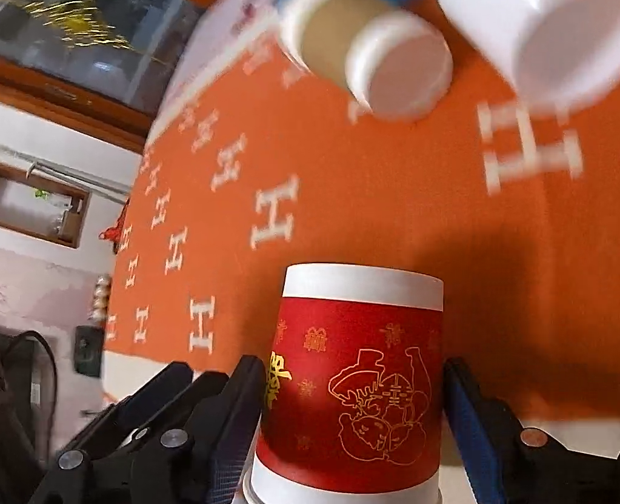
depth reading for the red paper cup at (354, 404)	0.087 m
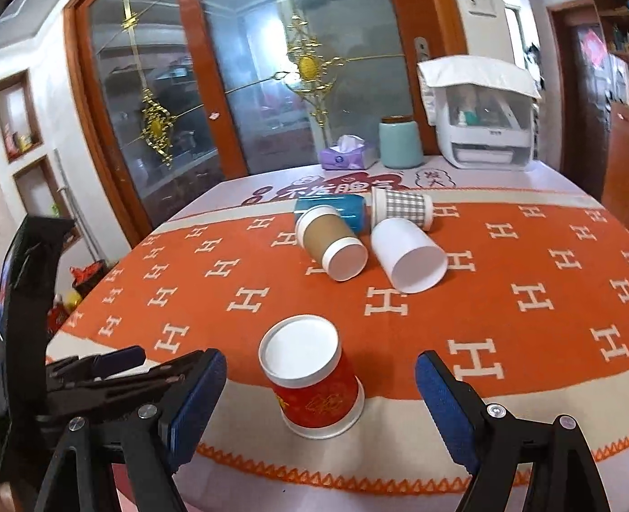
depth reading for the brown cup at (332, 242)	0.335 m
